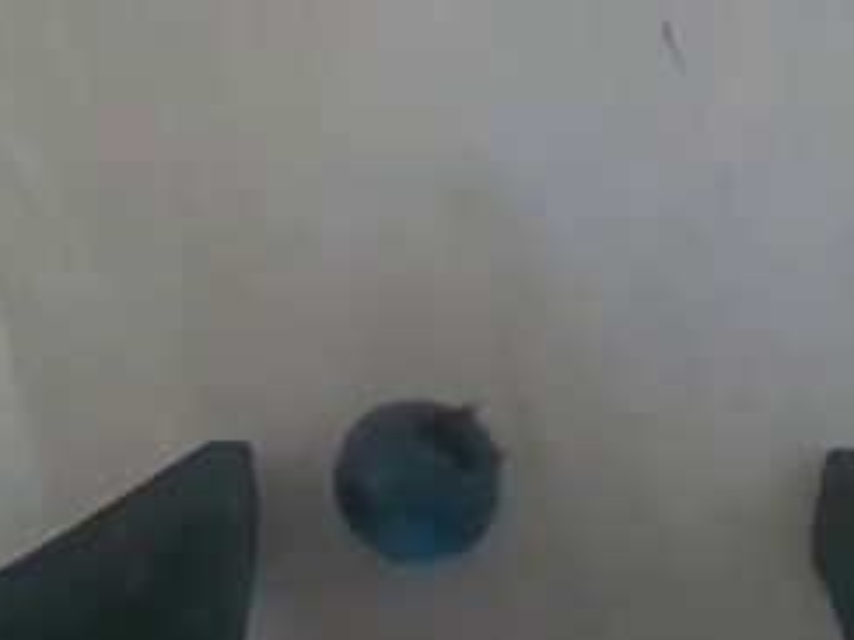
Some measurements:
Prompt: the small blue-dark berry how wide
Response: Around 1.5 cm

Prompt: Checking: how far is the small blue-dark berry from my camera right now?
Response: Around 10.1 cm

